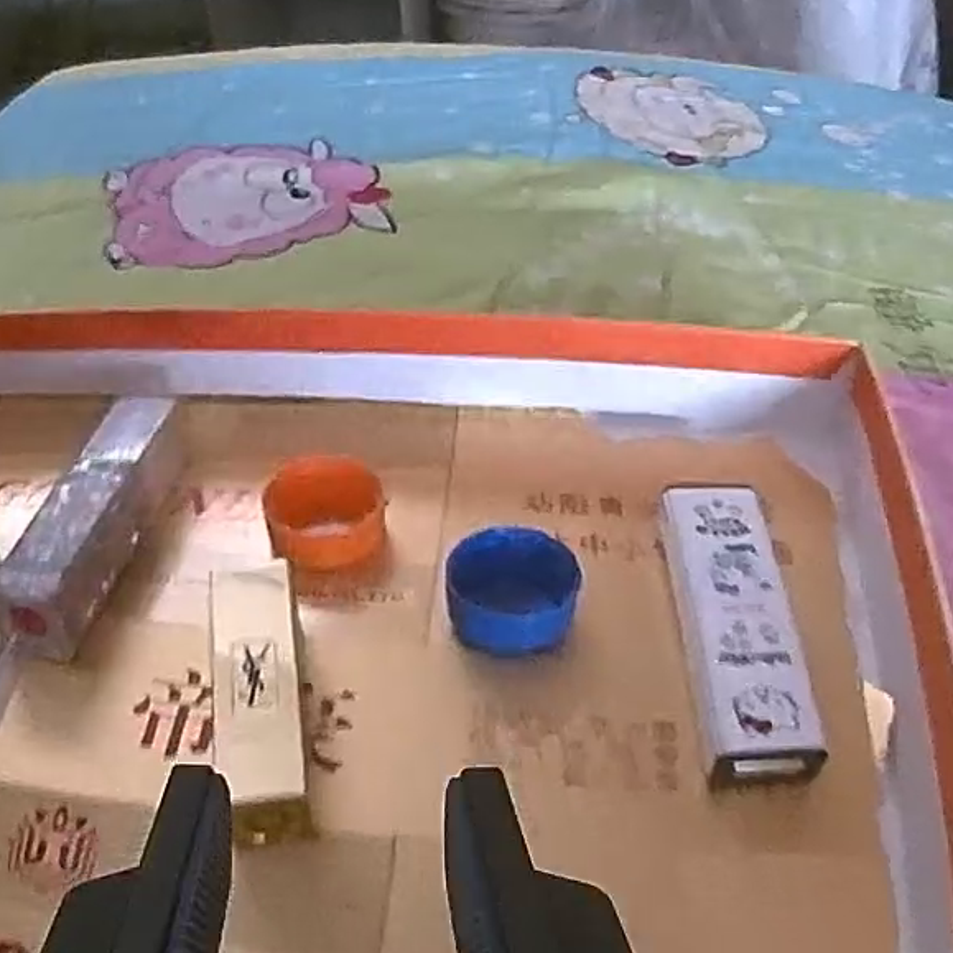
1. Which side of the blue cap @ (514, 583), right or left, should a spoon go if it must sit between the blue cap @ (514, 583) and the orange cap @ (323, 501) in the picture?
(1) left
(2) right
(1)
2. If the frame were rotated by one half-turn, where would the orange cap @ (323, 501) sit relative to the blue cap @ (514, 583), left or right?
(1) right
(2) left
(1)
